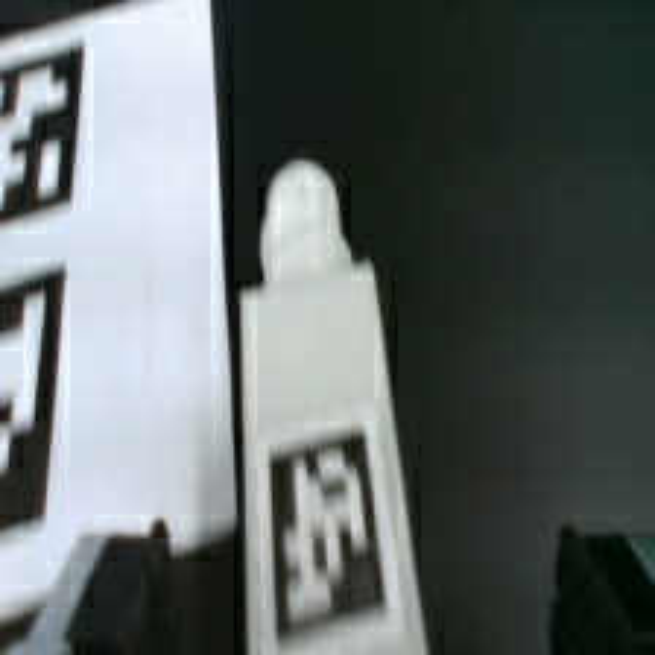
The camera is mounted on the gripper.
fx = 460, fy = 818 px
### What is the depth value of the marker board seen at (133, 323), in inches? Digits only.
5.5

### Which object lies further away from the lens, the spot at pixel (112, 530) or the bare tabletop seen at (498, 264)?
bare tabletop seen at (498, 264)

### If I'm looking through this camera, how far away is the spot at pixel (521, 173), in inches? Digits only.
6.0

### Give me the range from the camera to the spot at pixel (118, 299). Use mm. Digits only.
143

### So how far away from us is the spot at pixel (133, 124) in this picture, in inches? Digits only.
6.6

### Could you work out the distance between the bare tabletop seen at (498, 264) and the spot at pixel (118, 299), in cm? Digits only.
11.6

